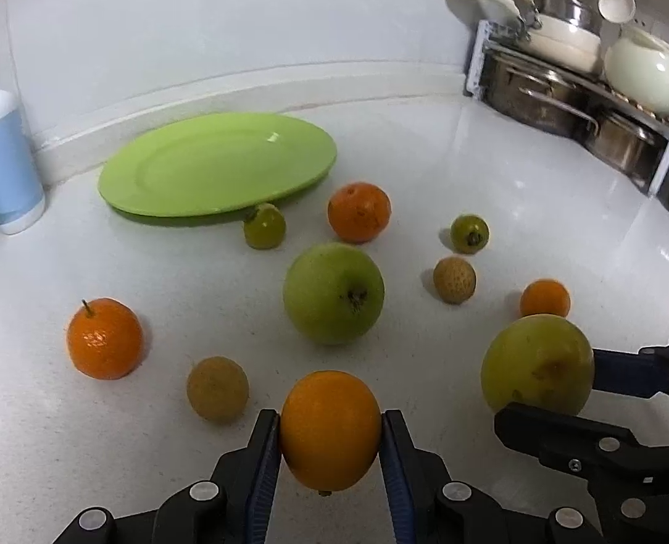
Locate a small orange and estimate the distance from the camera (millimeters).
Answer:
(545,297), 199 millimeters

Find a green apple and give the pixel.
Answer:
(334, 293)

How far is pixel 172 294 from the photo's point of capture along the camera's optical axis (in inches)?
8.40

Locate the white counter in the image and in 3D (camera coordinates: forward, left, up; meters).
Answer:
[550, 183], at (0.396, -0.258, 0.114)

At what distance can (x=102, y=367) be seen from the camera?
0.492 feet

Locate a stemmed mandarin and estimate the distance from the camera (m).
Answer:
(104,338), 0.150 m

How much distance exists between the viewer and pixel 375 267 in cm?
18.4

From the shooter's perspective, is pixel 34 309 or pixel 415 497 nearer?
pixel 415 497

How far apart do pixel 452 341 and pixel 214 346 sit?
0.129 meters

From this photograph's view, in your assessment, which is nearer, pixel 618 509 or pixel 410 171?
pixel 618 509

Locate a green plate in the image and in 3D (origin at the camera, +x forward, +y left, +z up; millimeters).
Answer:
(217,165), at (334, 108, 102)

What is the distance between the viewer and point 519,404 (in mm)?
118

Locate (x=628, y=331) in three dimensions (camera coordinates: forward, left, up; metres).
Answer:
(0.220, -0.222, -0.036)

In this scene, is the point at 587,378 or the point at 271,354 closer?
the point at 587,378

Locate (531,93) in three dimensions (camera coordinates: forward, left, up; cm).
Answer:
(50.5, -31.2, 29.8)

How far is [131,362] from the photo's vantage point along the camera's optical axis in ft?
0.536

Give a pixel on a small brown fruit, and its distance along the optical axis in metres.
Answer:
(217, 388), 0.145 metres

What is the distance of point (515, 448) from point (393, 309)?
113 mm

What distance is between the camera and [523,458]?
0.149 meters

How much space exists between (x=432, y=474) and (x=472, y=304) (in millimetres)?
161

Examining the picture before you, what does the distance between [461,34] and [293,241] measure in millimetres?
612

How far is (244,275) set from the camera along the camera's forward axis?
229 mm

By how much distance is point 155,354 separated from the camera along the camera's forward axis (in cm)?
18.0
